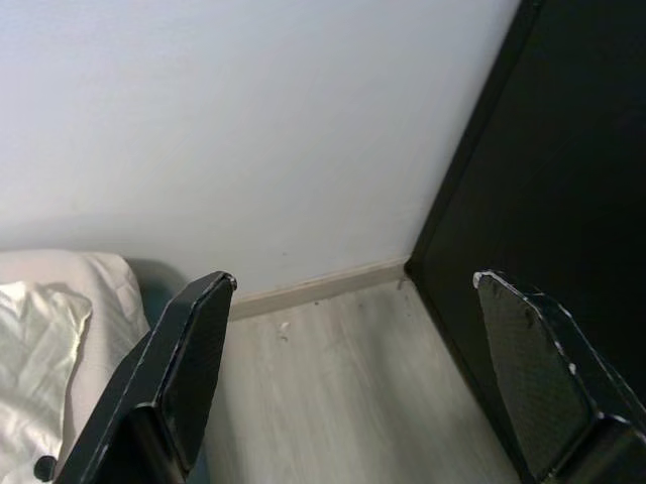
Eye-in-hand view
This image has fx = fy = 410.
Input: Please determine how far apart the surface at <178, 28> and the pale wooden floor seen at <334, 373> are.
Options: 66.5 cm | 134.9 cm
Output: 66.5 cm
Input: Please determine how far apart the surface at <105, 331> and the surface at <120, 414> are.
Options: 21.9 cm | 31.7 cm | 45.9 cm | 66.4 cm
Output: 45.9 cm
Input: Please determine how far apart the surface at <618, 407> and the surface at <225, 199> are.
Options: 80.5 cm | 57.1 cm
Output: 57.1 cm
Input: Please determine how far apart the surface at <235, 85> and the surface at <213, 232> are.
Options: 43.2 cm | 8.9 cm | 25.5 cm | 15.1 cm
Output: 25.5 cm
